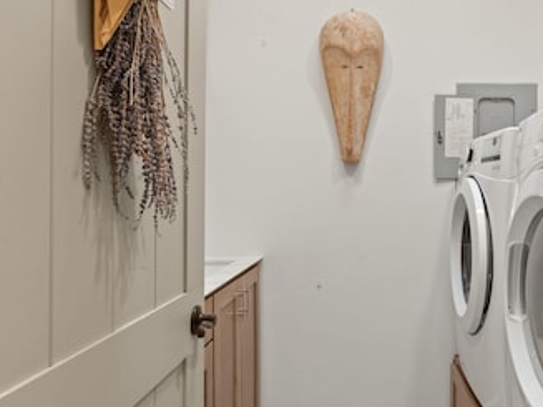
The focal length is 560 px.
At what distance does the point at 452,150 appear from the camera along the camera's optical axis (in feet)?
8.11

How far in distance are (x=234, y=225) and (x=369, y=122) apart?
2.56 feet

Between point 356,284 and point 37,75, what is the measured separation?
82.2 inches

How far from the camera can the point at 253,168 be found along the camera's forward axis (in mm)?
2645

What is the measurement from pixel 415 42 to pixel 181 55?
1683 millimetres

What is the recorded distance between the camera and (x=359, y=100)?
97.8 inches

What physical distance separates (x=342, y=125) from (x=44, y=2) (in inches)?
75.6

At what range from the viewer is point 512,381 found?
1.37 m

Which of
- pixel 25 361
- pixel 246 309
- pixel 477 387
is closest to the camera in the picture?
pixel 25 361

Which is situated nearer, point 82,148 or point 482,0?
point 82,148

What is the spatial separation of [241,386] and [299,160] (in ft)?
3.30

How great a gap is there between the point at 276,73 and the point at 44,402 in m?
2.11

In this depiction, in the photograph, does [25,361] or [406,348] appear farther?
[406,348]

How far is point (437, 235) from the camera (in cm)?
251

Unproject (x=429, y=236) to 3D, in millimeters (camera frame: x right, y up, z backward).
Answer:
(725, -153, -2515)

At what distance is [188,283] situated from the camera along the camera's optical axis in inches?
47.7

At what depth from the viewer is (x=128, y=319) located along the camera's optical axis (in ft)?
3.06

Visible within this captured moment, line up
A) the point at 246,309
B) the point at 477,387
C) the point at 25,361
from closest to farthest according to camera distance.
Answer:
1. the point at 25,361
2. the point at 477,387
3. the point at 246,309

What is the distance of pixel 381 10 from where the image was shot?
2.52 m

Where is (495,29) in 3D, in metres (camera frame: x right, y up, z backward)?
(1.02, 0.80, -2.43)

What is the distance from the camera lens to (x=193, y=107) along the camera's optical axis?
1.18m

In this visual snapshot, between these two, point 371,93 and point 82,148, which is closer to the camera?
point 82,148

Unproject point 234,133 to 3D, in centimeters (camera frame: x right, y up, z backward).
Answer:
(-16, 32, -265)
